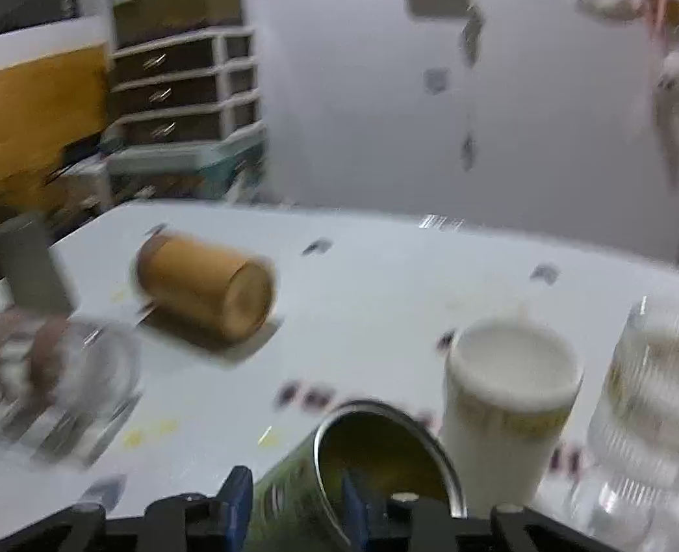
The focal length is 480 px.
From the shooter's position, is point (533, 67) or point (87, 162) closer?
point (533, 67)

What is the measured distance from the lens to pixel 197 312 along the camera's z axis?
39.1 cm

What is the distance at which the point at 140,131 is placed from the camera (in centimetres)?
116.5

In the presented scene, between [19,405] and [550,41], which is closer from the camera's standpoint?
[19,405]

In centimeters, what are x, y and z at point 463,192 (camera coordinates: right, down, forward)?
(31.1, -21.5, 118.2)

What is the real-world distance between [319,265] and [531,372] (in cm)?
33.8

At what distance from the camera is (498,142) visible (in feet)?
3.592

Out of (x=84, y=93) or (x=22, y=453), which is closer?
(x=22, y=453)

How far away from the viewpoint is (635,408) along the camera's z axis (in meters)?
0.178

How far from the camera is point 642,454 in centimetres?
17.7

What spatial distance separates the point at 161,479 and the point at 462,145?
1.056 m

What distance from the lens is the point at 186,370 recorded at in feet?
1.217

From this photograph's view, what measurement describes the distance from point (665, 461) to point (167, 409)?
1.053 feet

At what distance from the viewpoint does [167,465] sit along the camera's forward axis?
0.928 feet

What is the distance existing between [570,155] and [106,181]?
1158 mm

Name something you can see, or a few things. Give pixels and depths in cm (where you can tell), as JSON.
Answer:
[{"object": "paper cup", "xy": [507, 410], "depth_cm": 18.5}, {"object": "glass", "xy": [670, 400]}, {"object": "green cup", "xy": [342, 491]}]

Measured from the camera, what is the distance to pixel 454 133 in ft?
3.704

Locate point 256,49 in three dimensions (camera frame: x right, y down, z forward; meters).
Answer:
(-0.207, -0.615, 1.189)
